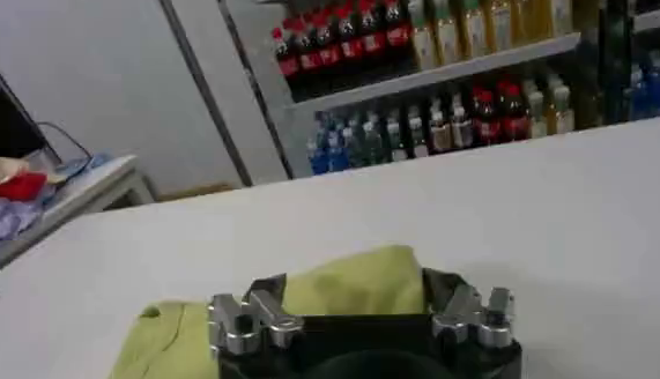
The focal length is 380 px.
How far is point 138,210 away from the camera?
695 mm

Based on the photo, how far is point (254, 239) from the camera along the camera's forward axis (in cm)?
46.9

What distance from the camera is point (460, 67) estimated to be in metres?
1.095

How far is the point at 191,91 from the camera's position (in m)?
2.078

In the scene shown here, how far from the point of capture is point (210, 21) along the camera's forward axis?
1.866 meters

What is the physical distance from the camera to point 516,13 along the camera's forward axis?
3.381 feet

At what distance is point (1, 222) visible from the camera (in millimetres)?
828

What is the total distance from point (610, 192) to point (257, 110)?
73.31 inches

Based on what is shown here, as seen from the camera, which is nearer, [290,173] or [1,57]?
[290,173]

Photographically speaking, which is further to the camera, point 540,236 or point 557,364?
point 540,236

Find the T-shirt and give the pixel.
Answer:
[343,285]

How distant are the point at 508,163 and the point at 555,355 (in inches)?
9.96

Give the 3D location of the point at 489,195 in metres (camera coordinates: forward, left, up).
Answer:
(0.389, -0.166, -0.007)

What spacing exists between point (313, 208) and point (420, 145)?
851 mm

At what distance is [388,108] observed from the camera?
1.403 m

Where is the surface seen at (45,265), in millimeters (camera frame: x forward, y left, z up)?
(620, 451, -120)

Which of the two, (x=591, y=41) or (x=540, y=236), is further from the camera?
(x=591, y=41)

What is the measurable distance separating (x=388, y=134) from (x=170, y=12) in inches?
51.70
